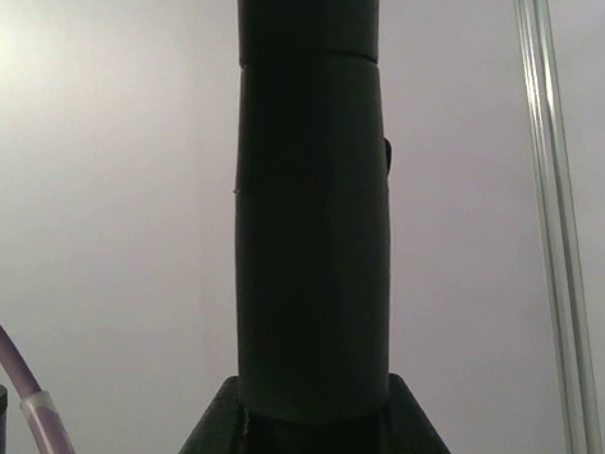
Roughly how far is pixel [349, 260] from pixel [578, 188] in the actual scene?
roughly 0.679 m

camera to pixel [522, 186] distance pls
roughly 0.703 m

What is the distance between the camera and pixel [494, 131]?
roughly 0.700 m

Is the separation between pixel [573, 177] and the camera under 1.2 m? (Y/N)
Y

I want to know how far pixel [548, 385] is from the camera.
roughly 0.691 m

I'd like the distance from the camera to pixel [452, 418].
roughly 0.668 m

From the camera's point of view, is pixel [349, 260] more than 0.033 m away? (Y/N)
Y

